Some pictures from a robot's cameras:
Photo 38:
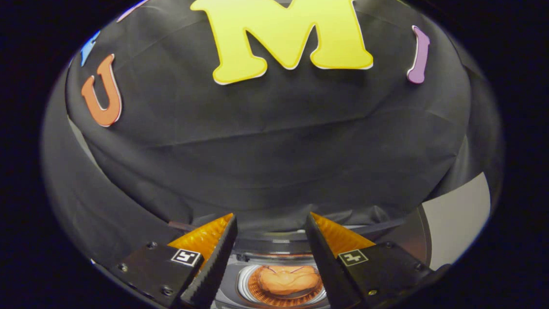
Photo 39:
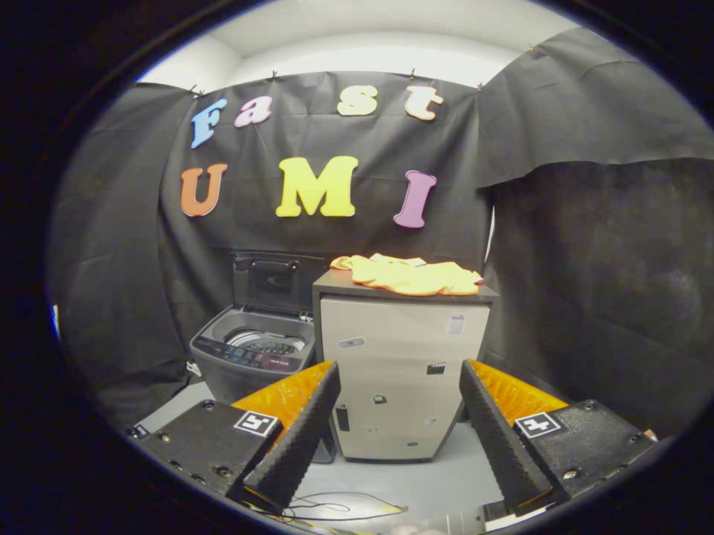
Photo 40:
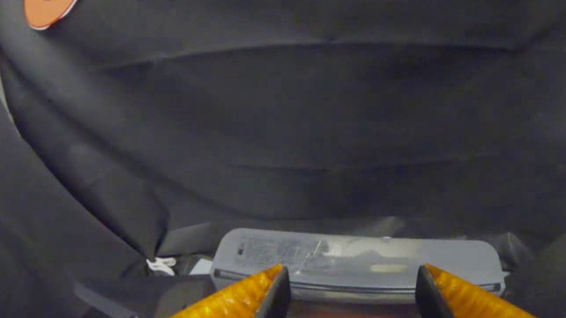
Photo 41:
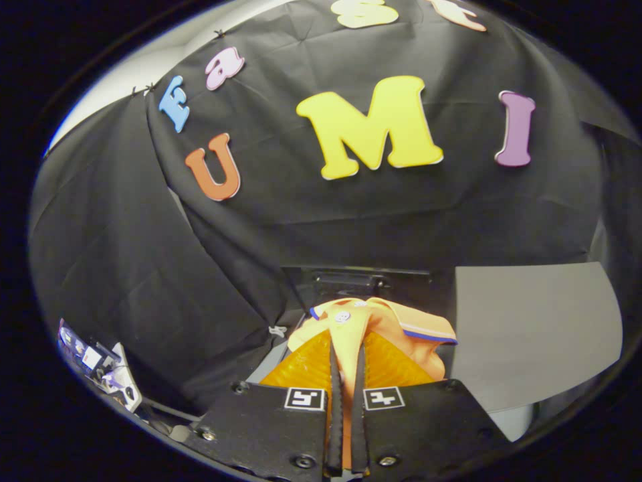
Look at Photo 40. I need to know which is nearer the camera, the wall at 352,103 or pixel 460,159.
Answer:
wall at 352,103
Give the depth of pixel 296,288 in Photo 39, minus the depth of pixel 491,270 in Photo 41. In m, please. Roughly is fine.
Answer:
0.49
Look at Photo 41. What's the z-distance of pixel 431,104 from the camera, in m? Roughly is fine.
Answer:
0.40
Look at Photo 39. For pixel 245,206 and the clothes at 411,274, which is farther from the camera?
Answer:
pixel 245,206
